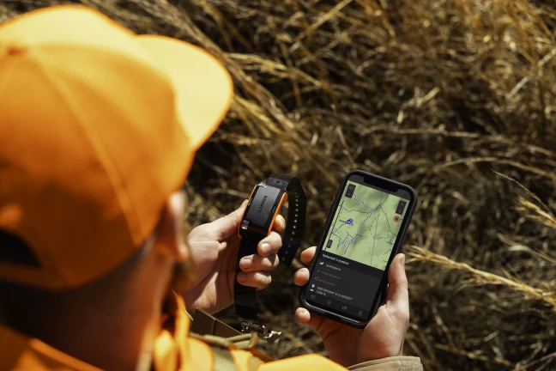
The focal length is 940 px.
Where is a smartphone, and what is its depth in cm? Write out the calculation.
Pixel: (358, 247)
Edge pixels: (330, 318), (385, 179)
Size in pixels = √((385 − 330)² + (318 − 179)²) = 149 px
Actual size ≈ 14.3 cm
Distance from the camera = focal length × actual size ÷ size in pixels = 940 × 14.3 ÷ 149 = 90.2 cm
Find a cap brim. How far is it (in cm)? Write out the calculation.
Pixel: (193, 84)
Edge pixels: (166, 37), (216, 127)
Size in pixels = √((216 − 166)² + (127 − 37)²) = 103 px
Actual size ≈ 7.5 cm
Distance from the camera = focal length × actual size ÷ size in pixels = 940 × 7.5 ÷ 103 = 68.4 cm
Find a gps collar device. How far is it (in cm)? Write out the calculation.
Pixel: (262, 228)
Edge pixels: (246, 331), (282, 175)
Size in pixels = √((282 − 246)² + (331 − 175)²) = 160 px
Actual size ≈ 15.1 cm
Distance from the camera = focal length × actual size ÷ size in pixels = 940 × 15.1 ÷ 160 = 88.7 cm
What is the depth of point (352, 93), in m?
1.193
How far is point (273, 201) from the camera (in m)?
0.872
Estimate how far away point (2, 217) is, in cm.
59.2
